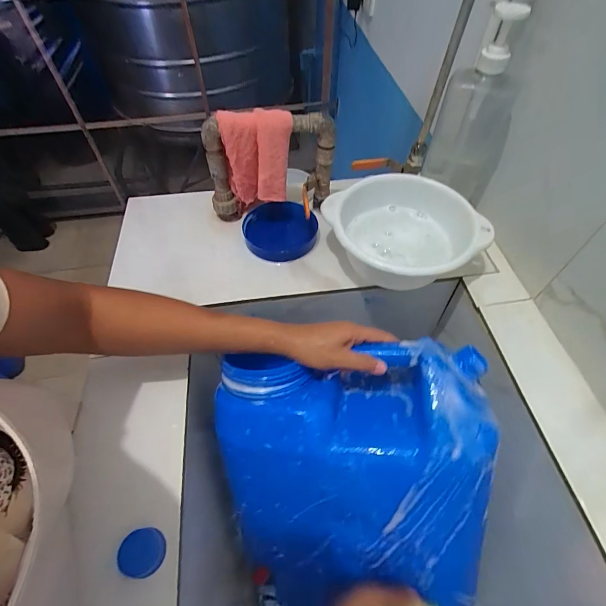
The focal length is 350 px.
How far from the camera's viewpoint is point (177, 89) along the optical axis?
1.38 metres

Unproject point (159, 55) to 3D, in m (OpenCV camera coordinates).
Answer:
(-0.532, -0.914, 1.286)

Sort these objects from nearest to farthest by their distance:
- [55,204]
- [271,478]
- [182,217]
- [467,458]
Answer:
1. [467,458]
2. [271,478]
3. [182,217]
4. [55,204]

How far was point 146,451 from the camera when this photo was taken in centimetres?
39.0

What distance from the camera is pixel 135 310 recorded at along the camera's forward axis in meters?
0.36

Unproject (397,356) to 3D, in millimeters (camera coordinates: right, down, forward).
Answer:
(108, 62, 395)

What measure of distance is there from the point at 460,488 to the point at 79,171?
189.3 cm

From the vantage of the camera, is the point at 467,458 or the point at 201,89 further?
the point at 201,89

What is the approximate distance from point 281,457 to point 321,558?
0.516 feet

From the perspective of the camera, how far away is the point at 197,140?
1485 millimetres

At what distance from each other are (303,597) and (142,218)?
634mm

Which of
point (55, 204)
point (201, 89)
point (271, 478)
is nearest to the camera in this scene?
point (271, 478)

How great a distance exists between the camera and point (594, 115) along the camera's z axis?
1.504 feet

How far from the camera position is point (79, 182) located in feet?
5.28

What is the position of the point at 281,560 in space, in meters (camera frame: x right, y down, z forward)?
(-0.028, 0.336, 0.446)

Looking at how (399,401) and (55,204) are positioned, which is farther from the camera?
(55,204)

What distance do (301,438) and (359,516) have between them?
0.11m

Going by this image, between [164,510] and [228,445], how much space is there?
87 mm

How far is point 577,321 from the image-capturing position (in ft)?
1.41

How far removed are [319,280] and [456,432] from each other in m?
0.28

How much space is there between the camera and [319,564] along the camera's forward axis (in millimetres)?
426

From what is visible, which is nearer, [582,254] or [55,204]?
[582,254]

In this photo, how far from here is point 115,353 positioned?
14.35 inches
